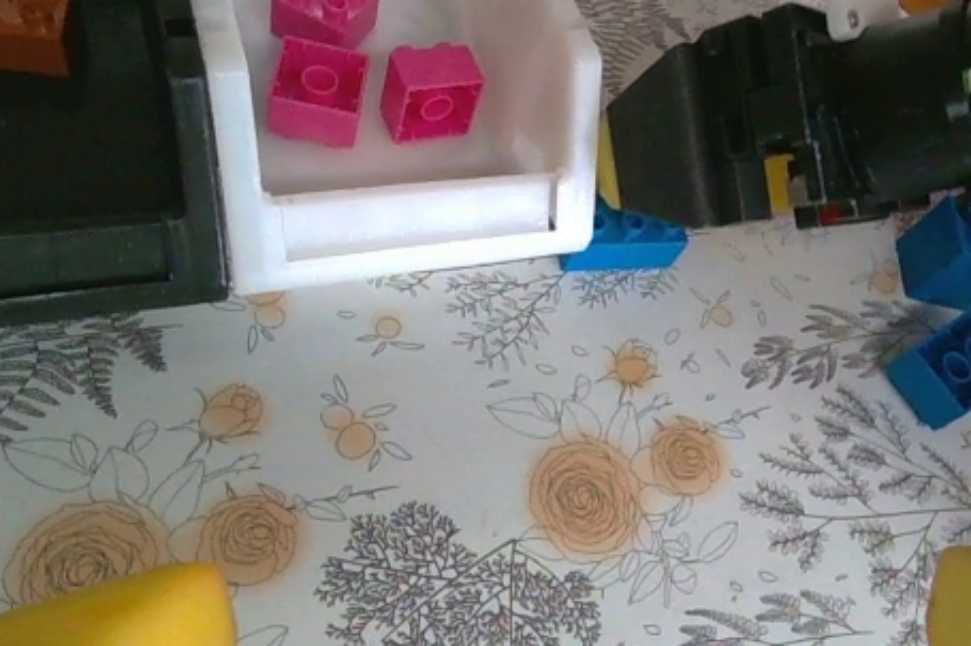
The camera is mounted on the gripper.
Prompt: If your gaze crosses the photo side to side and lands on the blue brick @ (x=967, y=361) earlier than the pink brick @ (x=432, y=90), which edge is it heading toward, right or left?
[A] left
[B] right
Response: A

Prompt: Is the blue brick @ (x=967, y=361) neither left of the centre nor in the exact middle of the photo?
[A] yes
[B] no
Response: A

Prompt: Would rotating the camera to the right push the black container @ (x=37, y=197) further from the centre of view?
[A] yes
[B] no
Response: A

